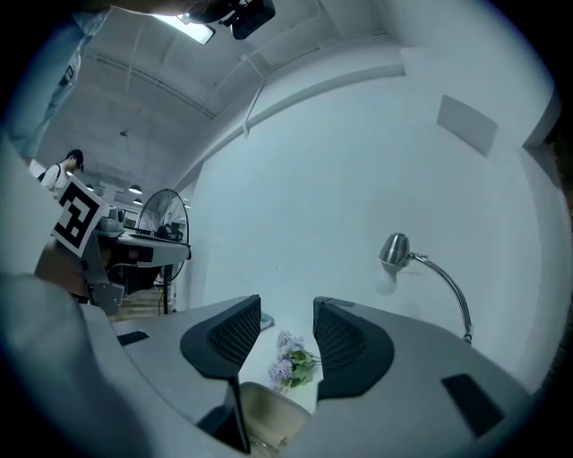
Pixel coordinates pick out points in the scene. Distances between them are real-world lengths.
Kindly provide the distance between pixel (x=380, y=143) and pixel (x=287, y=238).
0.528 m.

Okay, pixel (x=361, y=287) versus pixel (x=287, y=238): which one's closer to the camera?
Pixel (x=361, y=287).

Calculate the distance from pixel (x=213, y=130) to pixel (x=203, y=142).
0.298 m.

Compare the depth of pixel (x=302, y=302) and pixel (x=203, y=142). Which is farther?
Pixel (x=203, y=142).

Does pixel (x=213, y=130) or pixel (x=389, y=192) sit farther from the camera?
Pixel (x=213, y=130).

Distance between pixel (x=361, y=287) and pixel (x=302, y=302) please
0.212 m.

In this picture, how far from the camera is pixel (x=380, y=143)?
0.405 m.

